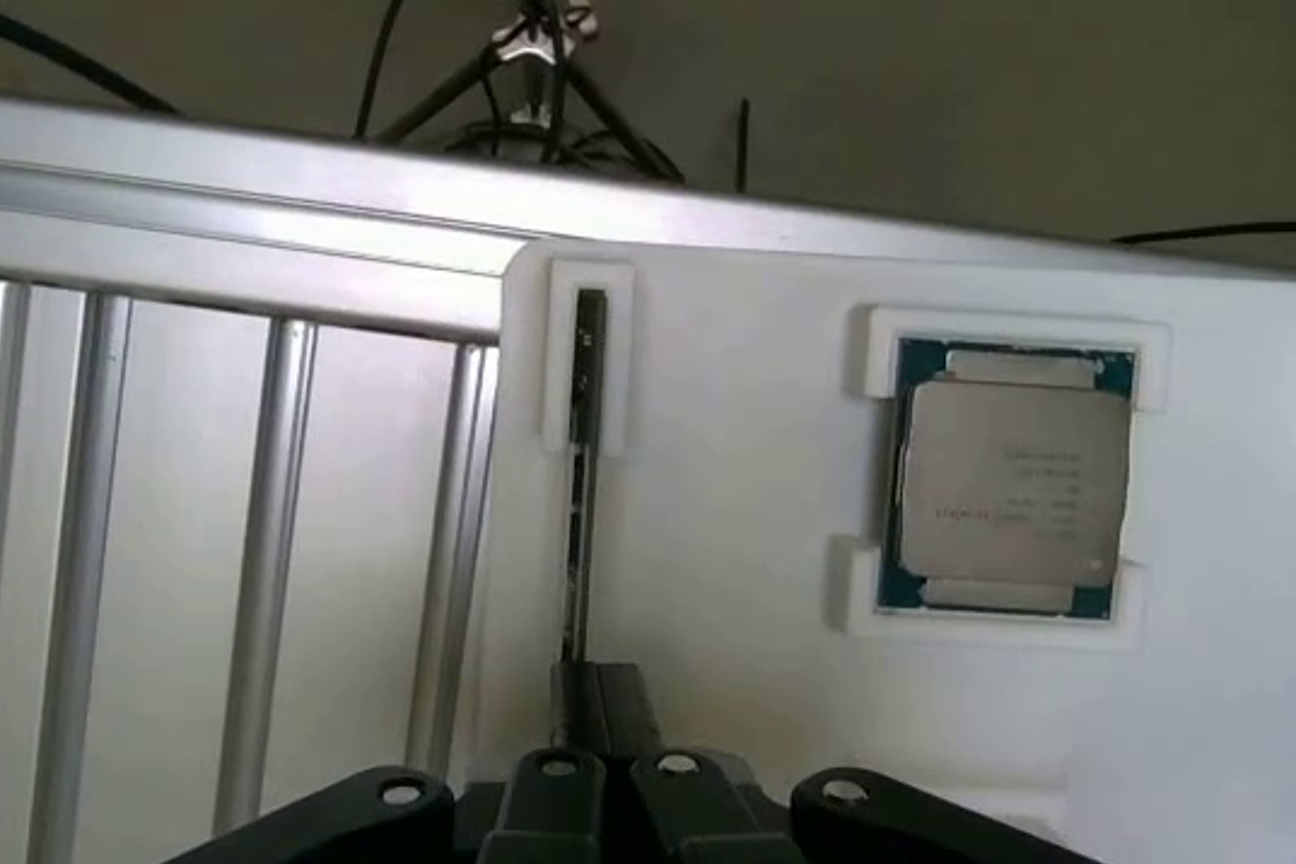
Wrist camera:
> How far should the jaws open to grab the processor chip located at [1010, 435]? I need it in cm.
4.3
